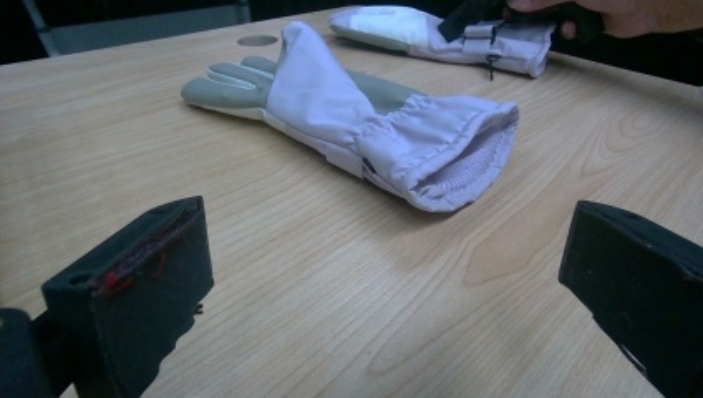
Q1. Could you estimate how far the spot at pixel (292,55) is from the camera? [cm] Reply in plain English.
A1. From where the picture was taken, the spot at pixel (292,55) is about 25.2 cm away.

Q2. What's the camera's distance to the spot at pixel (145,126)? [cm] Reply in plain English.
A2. The distance between the lens and the spot at pixel (145,126) is 26.7 cm.

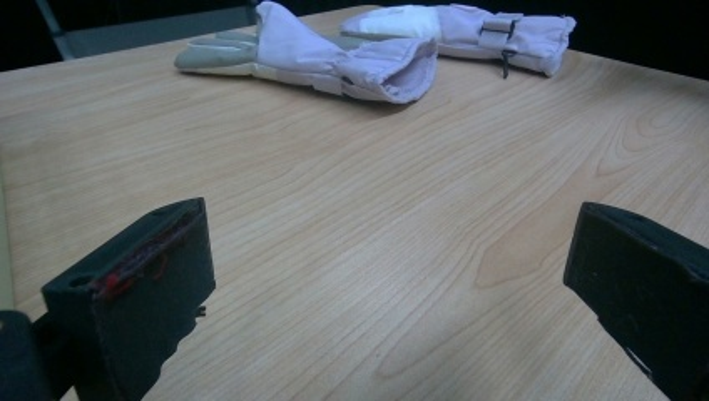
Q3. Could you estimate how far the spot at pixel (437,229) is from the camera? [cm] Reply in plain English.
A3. From where the picture was taken, the spot at pixel (437,229) is about 18.6 cm away.

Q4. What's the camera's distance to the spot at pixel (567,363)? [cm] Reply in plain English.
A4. The distance between the lens and the spot at pixel (567,363) is 13.1 cm.

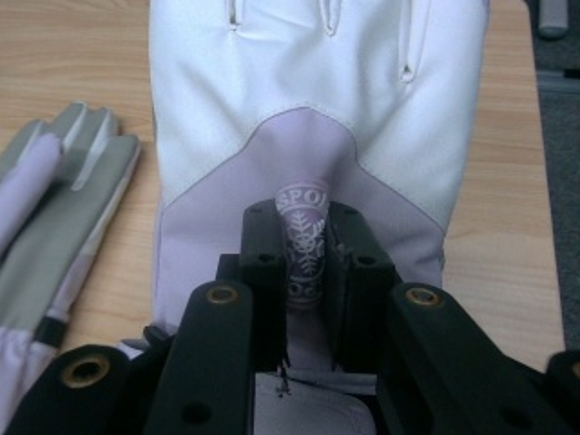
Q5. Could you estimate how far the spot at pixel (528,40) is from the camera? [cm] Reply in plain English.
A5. From where the picture was taken, the spot at pixel (528,40) is about 32.8 cm away.

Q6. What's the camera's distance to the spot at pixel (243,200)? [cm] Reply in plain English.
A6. The distance between the lens and the spot at pixel (243,200) is 11.1 cm.

